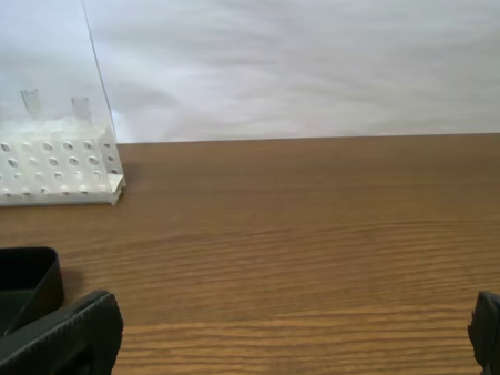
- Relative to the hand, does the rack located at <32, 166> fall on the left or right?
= left
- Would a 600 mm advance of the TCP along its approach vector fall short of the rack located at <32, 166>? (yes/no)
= No
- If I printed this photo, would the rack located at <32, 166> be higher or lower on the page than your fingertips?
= Higher
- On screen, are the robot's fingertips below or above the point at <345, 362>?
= Above
